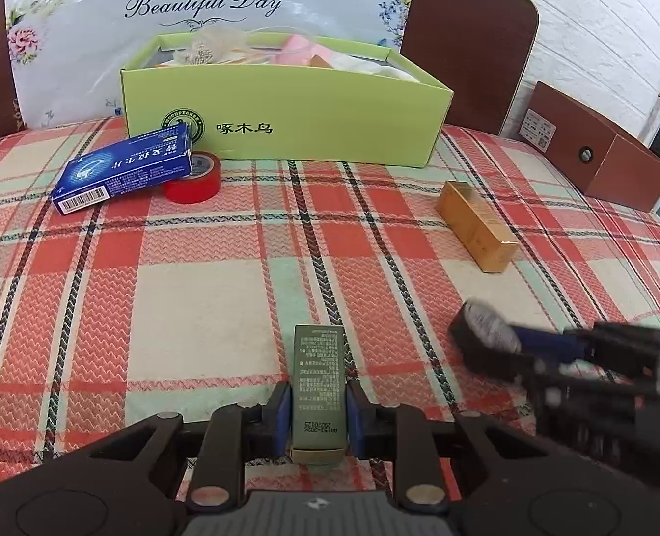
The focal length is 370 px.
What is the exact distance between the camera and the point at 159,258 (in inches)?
8.27

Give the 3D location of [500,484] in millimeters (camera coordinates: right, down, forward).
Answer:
(35, 42, 57)

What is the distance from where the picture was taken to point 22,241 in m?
0.195

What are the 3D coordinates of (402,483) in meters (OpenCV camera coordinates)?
(0.015, 0.042, 0.063)

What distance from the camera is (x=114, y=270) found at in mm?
197

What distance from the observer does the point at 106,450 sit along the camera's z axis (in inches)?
2.72

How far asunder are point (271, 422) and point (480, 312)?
0.141m

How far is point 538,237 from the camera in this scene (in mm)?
324

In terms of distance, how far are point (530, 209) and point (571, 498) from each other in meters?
0.371

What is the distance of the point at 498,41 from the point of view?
0.407m

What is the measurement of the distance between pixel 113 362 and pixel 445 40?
1.646ft

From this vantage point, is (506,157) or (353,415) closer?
(353,415)

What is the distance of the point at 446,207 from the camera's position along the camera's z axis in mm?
298

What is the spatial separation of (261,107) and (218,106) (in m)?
0.034

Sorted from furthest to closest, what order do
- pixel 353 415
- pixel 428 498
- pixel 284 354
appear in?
pixel 284 354
pixel 353 415
pixel 428 498

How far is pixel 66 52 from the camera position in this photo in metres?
0.283

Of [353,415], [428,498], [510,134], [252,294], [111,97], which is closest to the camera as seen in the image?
[428,498]

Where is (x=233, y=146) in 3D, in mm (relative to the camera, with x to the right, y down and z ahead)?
(-80, -104, 290)

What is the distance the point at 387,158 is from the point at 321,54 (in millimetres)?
145

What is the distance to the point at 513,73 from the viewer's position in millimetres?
446

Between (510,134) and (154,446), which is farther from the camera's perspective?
(510,134)

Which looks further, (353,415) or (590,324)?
(590,324)

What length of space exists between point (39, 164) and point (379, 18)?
40.7 cm
